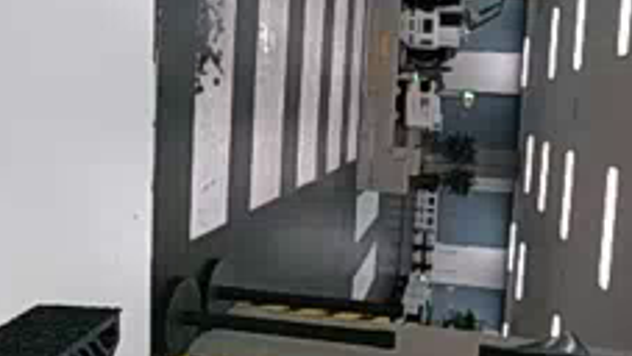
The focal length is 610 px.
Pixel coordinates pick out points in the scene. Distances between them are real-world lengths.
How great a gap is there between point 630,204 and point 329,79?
2.990 meters

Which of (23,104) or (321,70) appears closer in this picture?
(23,104)

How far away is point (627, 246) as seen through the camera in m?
5.394

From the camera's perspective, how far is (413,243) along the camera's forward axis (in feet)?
37.919

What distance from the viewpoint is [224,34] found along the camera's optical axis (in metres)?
2.737

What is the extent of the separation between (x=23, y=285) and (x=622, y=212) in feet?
19.628

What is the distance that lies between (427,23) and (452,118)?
107.63 inches

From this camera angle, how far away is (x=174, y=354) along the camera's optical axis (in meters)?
2.456

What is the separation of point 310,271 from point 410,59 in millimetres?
5749

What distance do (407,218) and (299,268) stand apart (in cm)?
729.7

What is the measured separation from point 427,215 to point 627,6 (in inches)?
248.01

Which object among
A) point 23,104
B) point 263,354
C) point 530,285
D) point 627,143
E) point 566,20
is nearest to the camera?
point 23,104

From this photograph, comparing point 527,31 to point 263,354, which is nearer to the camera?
point 263,354

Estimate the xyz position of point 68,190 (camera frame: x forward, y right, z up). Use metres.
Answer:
(0.529, -0.211, -0.010)

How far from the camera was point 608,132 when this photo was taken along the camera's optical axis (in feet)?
20.596

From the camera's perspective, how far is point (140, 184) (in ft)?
2.111

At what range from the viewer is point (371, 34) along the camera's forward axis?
22.917 ft

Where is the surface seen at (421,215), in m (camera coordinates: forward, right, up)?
(11.491, 2.023, -0.702)

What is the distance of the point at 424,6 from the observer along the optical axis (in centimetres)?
888.6

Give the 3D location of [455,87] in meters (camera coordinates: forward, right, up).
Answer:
(11.270, 2.646, 1.721)

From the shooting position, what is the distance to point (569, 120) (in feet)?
27.336

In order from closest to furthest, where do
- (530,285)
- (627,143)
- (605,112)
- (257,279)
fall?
(257,279) < (627,143) < (605,112) < (530,285)

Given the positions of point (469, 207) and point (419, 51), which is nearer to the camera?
point (419, 51)
